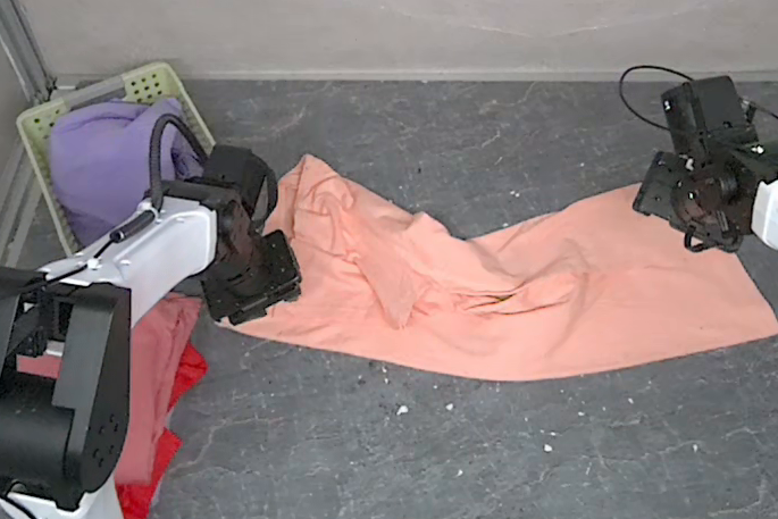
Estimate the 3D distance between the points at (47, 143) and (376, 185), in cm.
43.7
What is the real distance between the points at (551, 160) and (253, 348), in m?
0.473
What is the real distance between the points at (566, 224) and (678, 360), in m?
0.212
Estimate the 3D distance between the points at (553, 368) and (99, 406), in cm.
57.4
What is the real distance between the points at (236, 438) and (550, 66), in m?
0.706
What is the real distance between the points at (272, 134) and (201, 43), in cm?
17.7
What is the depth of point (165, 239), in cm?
62.9
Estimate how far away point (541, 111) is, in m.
1.194
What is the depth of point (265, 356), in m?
0.951
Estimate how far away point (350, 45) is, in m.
1.225
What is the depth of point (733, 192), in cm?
65.7
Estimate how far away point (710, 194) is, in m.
0.671
